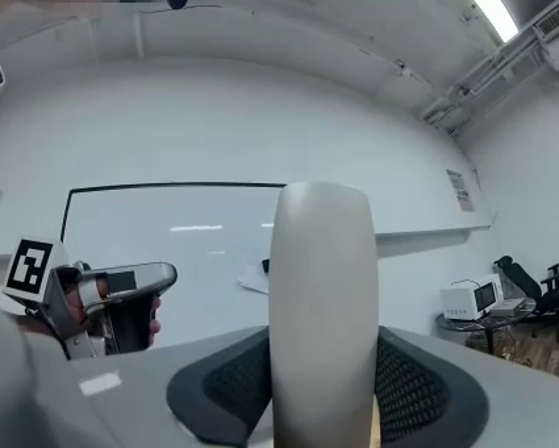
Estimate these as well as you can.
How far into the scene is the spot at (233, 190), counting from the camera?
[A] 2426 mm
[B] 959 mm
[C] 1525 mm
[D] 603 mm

B

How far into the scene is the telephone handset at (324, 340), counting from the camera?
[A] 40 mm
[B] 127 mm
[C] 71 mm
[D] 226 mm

C

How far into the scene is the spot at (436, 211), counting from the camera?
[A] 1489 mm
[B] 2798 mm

A

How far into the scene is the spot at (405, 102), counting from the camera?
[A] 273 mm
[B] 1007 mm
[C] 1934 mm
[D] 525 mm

C

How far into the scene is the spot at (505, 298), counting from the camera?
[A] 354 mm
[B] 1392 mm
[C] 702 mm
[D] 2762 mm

B

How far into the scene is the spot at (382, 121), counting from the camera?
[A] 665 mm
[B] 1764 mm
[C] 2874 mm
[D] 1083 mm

B

